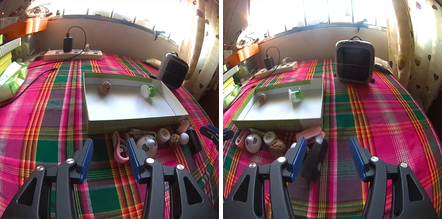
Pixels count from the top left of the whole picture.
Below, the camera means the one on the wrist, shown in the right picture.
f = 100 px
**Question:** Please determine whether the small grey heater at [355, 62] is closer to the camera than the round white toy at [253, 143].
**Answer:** nope

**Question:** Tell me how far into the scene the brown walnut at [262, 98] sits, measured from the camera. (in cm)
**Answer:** 25.3 centimetres

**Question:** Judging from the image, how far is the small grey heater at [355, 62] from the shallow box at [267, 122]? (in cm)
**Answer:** 26.2 centimetres

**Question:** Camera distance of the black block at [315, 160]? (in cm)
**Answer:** 12.8 centimetres

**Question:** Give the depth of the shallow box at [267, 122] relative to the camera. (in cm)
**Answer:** 17.2 centimetres

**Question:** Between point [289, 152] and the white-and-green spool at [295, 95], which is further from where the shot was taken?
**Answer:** the white-and-green spool at [295, 95]

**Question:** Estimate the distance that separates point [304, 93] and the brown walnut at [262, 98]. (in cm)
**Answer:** 12.9 centimetres

